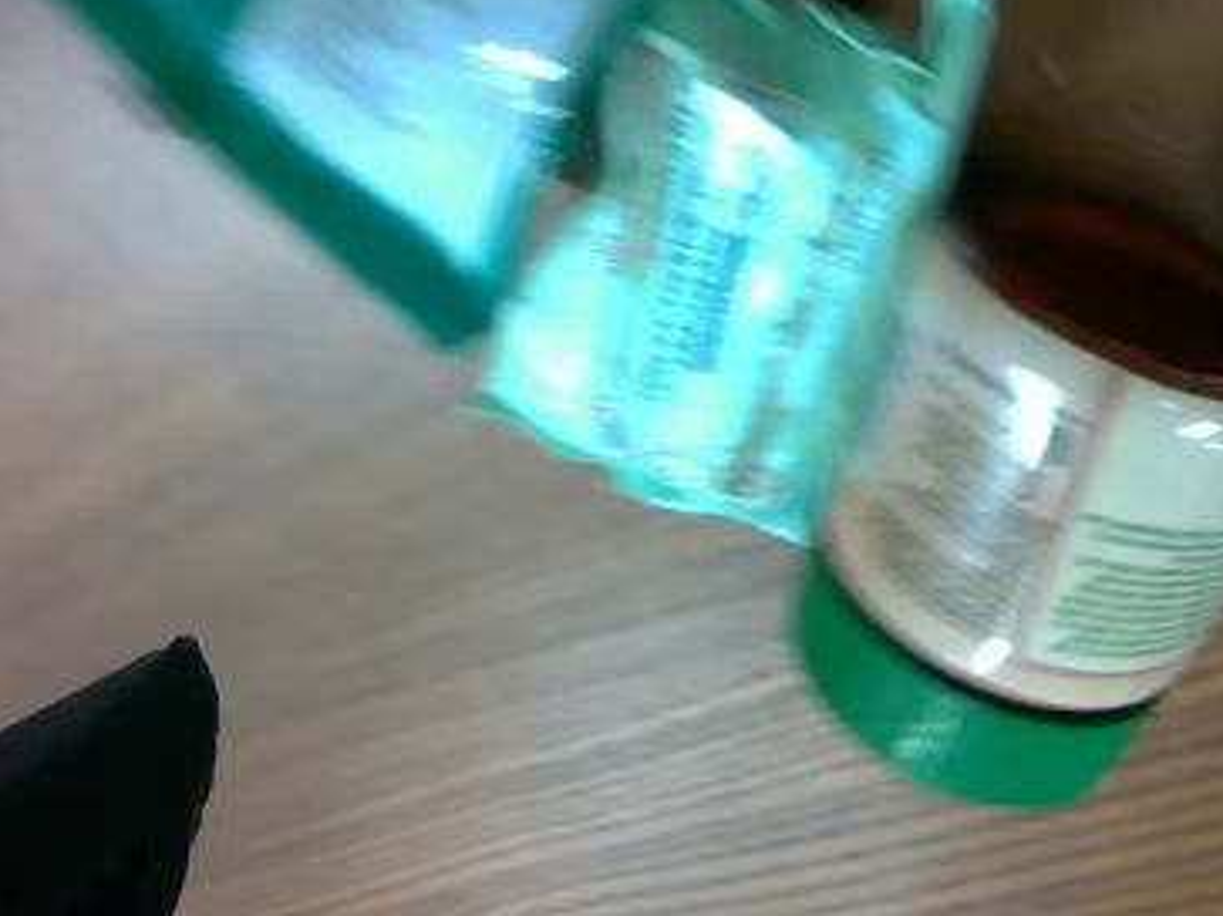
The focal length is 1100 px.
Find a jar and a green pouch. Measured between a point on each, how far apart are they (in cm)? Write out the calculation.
Jar: at (1093, 439), depth: about 14.7 cm
Green pouch: at (688, 362), depth: about 18.7 cm
Offset in the image plane: about 5.7 cm
Depth offset = 18.7 - 14.7 = 4.0 cm
Distance = sqrt(offset in the image plane^2 + depth offset^2) = sqrt(5.7^2 + 4.0^2) = 7.0 cm
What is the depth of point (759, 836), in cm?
28.3
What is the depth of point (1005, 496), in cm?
15.4
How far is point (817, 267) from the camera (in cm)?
17.1
